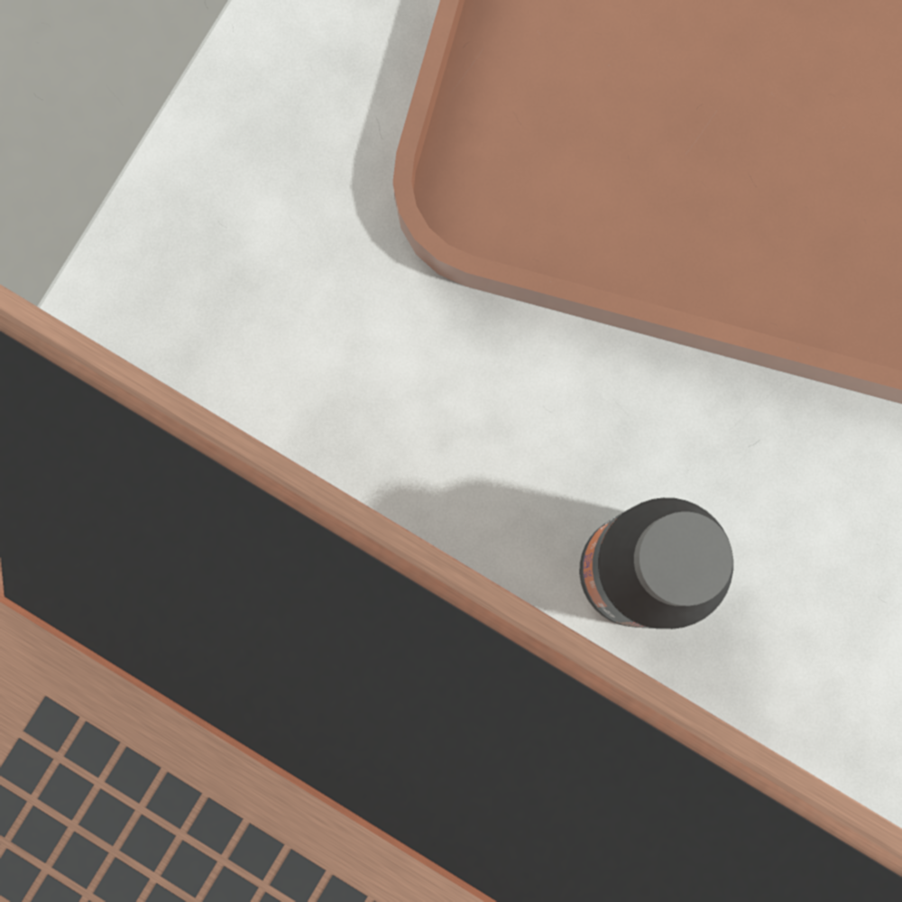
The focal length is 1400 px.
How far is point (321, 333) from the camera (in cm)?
58.3
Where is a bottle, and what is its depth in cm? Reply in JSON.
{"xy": [658, 566], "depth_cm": 44.9}
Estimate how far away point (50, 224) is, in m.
1.27
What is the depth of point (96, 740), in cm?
55.0
